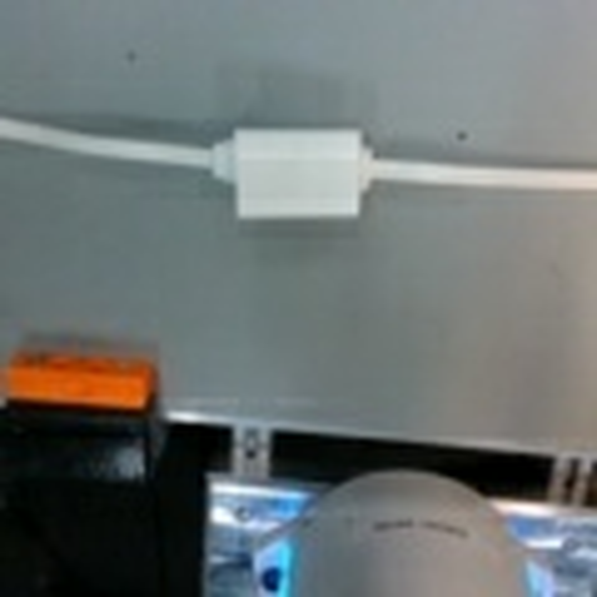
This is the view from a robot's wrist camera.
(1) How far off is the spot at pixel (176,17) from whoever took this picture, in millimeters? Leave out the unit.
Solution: 272
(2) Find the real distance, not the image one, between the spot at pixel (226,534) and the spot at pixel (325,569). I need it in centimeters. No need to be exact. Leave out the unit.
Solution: 9
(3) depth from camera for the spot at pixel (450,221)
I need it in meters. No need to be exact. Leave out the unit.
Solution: 0.29
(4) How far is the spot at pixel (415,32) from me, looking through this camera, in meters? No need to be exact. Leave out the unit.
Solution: 0.27
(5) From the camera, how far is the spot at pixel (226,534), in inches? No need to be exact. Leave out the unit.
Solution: 19
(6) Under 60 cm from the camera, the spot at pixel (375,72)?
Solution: Yes.
